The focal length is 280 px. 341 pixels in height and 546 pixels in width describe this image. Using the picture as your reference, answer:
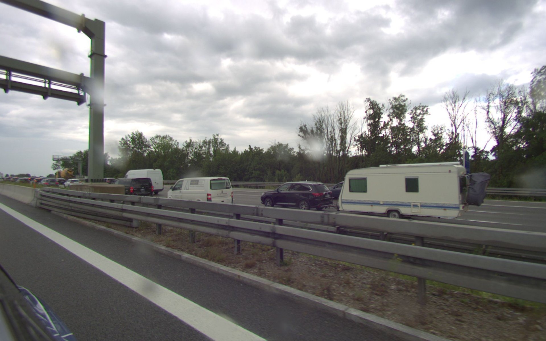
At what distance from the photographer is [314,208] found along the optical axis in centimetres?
1530

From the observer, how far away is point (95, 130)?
14.9 m

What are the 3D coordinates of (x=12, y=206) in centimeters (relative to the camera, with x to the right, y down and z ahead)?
(-1272, 178, 1407)

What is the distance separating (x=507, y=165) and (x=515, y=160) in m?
2.28

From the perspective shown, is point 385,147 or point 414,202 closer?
point 414,202

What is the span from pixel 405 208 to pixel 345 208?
3388 millimetres

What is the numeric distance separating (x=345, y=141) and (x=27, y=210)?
2251 inches

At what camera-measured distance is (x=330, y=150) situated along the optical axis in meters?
66.5

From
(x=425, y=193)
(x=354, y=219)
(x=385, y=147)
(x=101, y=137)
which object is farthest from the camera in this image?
(x=385, y=147)

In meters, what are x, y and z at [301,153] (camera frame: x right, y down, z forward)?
(8.49, -4.26, 74.76)

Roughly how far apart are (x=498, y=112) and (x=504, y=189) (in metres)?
50.4

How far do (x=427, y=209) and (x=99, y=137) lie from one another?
1605cm

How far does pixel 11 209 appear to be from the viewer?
12.7 m

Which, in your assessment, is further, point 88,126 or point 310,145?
point 310,145

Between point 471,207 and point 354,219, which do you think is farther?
point 354,219

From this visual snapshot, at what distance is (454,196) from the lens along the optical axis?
10.8 meters

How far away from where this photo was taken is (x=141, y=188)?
21.5 meters

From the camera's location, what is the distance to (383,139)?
6557cm

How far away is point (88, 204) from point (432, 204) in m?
12.4

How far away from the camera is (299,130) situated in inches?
2517

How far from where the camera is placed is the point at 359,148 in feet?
221

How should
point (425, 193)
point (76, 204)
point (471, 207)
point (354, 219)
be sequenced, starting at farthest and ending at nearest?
point (354, 219) → point (425, 193) → point (471, 207) → point (76, 204)

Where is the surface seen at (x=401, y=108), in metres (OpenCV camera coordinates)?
(28.91, -13.07, 61.96)
